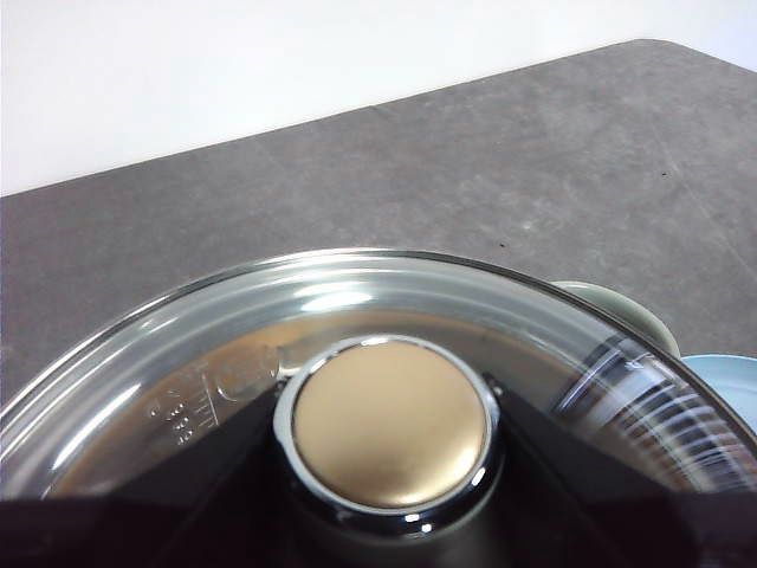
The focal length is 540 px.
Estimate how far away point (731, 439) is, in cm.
14.5
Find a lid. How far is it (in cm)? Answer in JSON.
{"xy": [148, 385], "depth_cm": 17.1}
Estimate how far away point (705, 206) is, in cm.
51.4
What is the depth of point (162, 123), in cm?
53.6
